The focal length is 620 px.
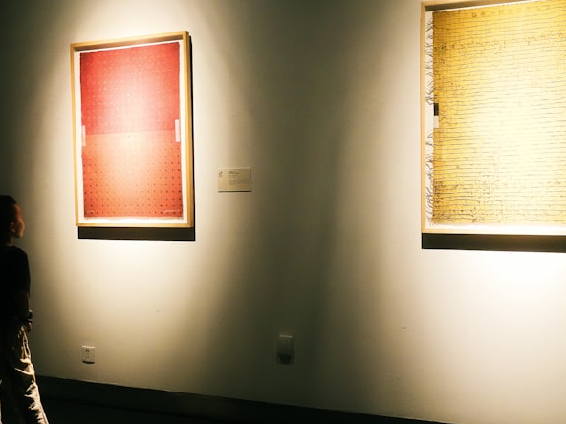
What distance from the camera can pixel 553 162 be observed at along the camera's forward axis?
8.58 ft

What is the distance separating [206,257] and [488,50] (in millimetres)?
1588

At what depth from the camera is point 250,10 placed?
9.84 feet

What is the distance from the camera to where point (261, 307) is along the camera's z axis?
3051 mm

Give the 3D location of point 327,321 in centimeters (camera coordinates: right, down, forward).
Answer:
(21, 51, 296)

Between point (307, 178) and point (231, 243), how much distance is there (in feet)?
1.64

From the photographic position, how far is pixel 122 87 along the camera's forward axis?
3159 mm

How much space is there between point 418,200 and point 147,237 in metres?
1.37

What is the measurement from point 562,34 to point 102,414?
280cm

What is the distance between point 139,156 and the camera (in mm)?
3152

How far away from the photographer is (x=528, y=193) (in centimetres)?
265

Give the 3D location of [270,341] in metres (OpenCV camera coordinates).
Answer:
(-0.07, 0.63, 3.05)

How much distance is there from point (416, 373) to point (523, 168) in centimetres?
100

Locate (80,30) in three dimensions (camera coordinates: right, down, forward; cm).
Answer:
(-108, -98, 327)

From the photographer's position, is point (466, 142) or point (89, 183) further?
point (89, 183)

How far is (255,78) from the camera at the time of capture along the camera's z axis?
118 inches

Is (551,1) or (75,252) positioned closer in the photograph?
(551,1)

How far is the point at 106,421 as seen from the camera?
10.3 feet

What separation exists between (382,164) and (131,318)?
1.53m

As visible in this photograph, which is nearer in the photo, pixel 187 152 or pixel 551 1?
pixel 551 1

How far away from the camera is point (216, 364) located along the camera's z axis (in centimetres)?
313
